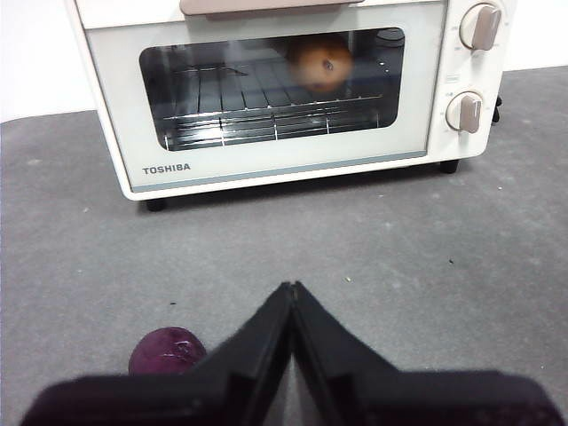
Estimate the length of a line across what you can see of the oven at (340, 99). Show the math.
Physical size ≈ 35.7 cm
Opposite edges: (96, 99), (495, 99)
Size in the image = 495 - 96 = 399 px
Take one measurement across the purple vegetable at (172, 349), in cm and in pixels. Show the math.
Physical size ≈ 3.8 cm
Opposite edges: (133, 351), (204, 349)
Size in the image = √((204 - 133)² + (351 - 349)²) = 71 px
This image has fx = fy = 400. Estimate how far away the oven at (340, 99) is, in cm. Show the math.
Depth = focal length · physical size / size in the image = 400 · 35.7 / 399 = 35.8 cm
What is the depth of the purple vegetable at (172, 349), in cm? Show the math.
Depth = focal length · physical size / size in the image = 400 · 3.8 / 71 = 21.4 cm
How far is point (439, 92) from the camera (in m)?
0.38
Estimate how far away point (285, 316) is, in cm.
10.5
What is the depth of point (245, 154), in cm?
38.0
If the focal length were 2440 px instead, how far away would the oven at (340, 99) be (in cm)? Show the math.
Depth = focal length · physical size / size in the image = 2440 · 35.7 / 399 = 218.3 cm
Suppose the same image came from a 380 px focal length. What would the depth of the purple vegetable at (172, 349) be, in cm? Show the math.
Depth = focal length · physical size / size in the image = 380 · 3.8 / 71 = 20.3 cm
